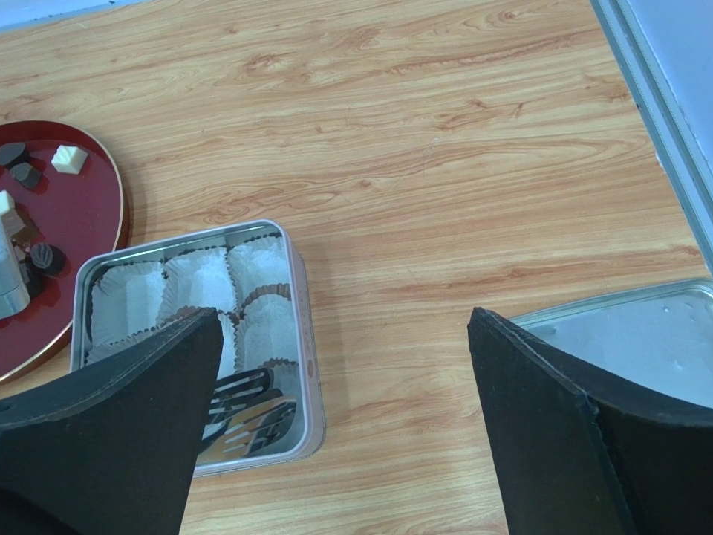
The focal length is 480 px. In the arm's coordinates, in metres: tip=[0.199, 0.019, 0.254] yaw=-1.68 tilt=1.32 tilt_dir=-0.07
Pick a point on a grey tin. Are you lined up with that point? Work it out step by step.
Grey tin: at (223, 236)
Spot straight below the gripper: (391, 419)
Error right in the picture ≈ -0.134 m
Error up in the picture ≈ 0.148 m
Picture right, in the arm's axes = (cos(yaw), sin(yaw)) = (cos(-1.68), sin(-1.68)) = (-0.109, -0.994)
Picture up, in the arm's axes = (-sin(yaw), cos(yaw)) = (0.994, -0.109)
Move = error right × picture right + error up × picture up = -0.134 × (-0.109, -0.994) + 0.148 × (0.994, -0.109) = (0.162, 0.117) m
Goal = tip + move = (0.199, 0.019) + (0.162, 0.117) = (0.361, 0.136) m
Length of the move = √(0.162² + 0.117²) = 0.200 m
Lined up (within 0.02 m)? 0.200 ≥ 0.02, so no
